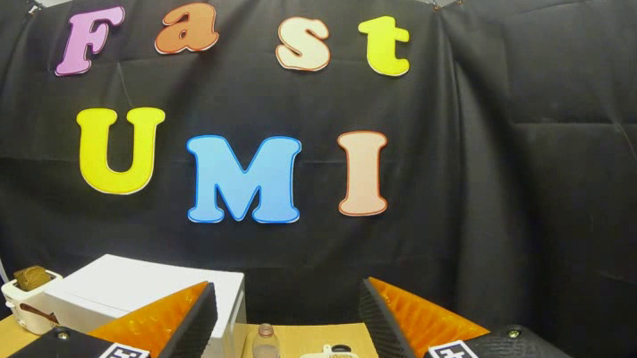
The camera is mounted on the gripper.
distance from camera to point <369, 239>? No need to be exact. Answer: Approximately 90 centimeters
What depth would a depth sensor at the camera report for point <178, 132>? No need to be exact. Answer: Approximately 79 centimeters
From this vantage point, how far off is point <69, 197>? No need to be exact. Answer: Approximately 70 centimeters
